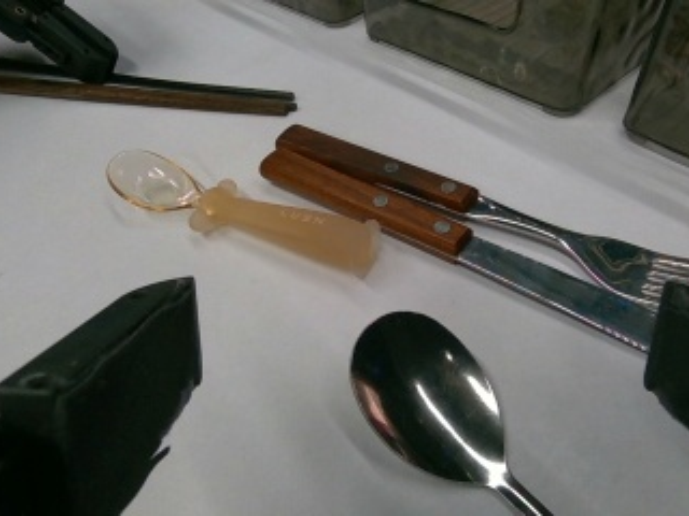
[request] Given the wood-handled knife at (436, 231) and the point at (547, 149), return the one farther from the camera.
[reply] Of the wood-handled knife at (436, 231) and the point at (547, 149), the one sitting further away is the point at (547, 149).
[request] Is it the point at (308, 418) or the point at (336, 259) that's farther from the camera?
[reply] Of the point at (308, 418) and the point at (336, 259), the more remote from the camera is the point at (336, 259).
[request] Find the depth of the baby spoon at (263, 220).
[reply] Measured from the camera, the baby spoon at (263, 220) is 184 millimeters away.
